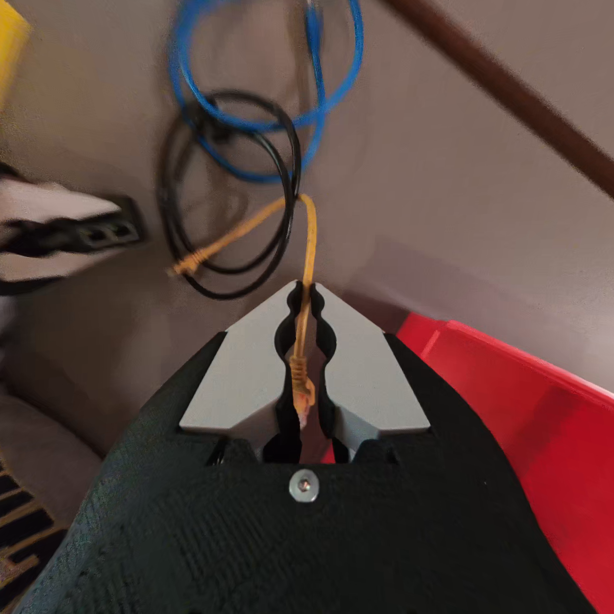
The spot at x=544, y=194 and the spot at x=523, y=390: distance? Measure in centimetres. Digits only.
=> 18.1
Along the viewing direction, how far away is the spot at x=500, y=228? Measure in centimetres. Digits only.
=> 23.1
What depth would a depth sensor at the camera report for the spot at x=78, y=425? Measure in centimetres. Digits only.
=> 32.2
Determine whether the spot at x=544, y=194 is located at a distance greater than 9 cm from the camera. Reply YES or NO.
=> YES
